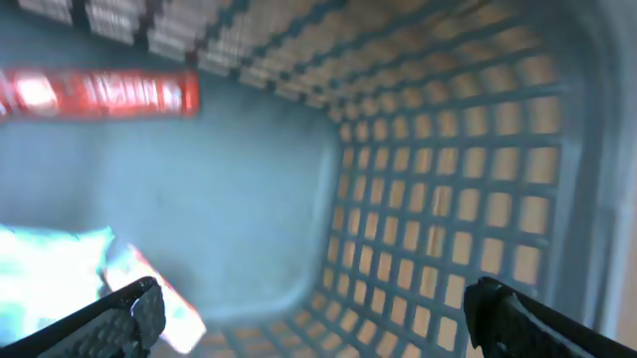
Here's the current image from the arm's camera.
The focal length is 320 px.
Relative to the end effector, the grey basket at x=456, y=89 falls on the right.
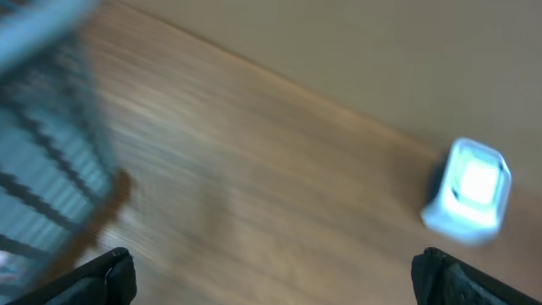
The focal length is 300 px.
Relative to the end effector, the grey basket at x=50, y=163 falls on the left.
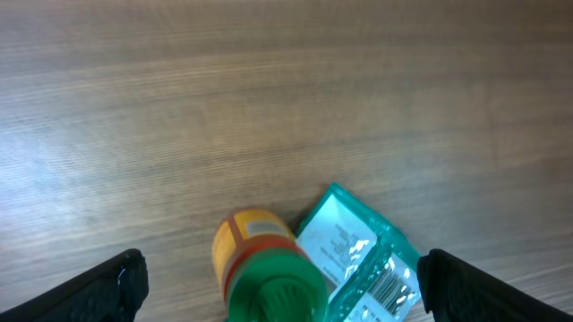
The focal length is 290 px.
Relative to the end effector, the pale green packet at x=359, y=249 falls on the right.
